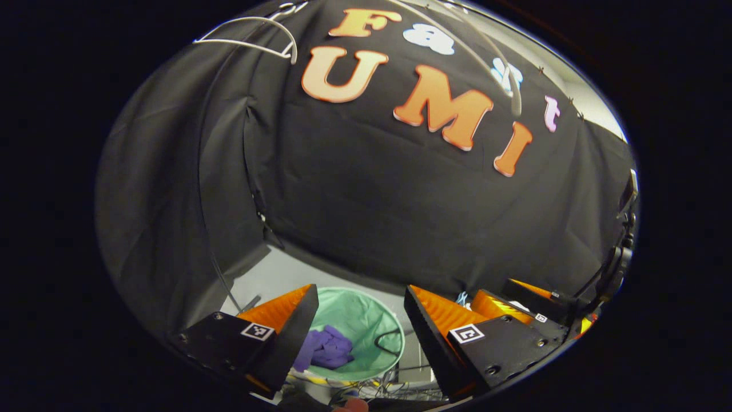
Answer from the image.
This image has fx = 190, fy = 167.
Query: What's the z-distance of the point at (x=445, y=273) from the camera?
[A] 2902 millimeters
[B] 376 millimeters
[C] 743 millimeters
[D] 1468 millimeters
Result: C
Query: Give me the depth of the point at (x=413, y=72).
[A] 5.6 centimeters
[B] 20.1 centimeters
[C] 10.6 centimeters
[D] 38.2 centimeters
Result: D
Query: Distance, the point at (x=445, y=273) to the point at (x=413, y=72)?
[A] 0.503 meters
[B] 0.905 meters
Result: B
